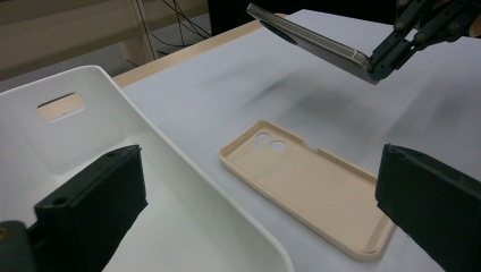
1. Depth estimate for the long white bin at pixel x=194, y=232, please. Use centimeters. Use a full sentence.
From where the picture was taken, the long white bin at pixel x=194, y=232 is about 20.8 centimeters away.
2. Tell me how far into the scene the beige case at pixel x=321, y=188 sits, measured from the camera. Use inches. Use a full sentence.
From where the picture was taken, the beige case at pixel x=321, y=188 is about 9.2 inches away.
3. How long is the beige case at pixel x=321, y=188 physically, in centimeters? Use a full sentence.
The longest visible dimension of the beige case at pixel x=321, y=188 is 17.0 centimeters.
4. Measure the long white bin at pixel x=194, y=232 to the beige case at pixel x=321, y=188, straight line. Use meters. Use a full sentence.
Between the long white bin at pixel x=194, y=232 and the beige case at pixel x=321, y=188, the distance is 0.123 meters.
